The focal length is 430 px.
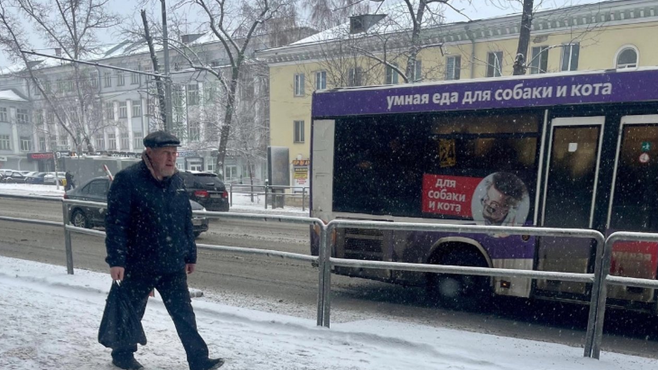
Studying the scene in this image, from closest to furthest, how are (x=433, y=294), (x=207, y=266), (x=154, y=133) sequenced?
(x=154, y=133), (x=433, y=294), (x=207, y=266)

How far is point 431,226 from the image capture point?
4.05 m

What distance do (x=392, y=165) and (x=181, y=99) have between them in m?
35.1

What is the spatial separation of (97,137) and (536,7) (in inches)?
2123

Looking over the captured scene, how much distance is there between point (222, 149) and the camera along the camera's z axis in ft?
81.9

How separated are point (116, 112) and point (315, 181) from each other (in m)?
53.8

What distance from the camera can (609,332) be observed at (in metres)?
4.94

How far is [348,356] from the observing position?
3614 mm

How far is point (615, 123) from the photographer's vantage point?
4.83 meters

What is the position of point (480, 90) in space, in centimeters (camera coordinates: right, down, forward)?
(192, -120, 546)

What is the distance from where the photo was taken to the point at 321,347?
149 inches

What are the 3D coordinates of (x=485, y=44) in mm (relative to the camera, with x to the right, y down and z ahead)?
(8902, -7992, 24405)

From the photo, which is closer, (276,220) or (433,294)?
(276,220)

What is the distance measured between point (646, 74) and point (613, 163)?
100 cm

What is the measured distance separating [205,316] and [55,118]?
52398 millimetres

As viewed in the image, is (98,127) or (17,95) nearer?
(98,127)

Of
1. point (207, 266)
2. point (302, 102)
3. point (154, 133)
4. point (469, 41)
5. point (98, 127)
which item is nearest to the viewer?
point (154, 133)

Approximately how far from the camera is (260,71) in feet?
112

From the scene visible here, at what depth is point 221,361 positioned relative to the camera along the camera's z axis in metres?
3.23

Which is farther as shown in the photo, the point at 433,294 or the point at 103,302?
the point at 433,294

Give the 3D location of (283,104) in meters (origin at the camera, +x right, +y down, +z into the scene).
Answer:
(-3.47, -6.18, 32.98)

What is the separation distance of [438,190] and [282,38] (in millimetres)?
29268

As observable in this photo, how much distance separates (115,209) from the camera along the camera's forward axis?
2.99 meters
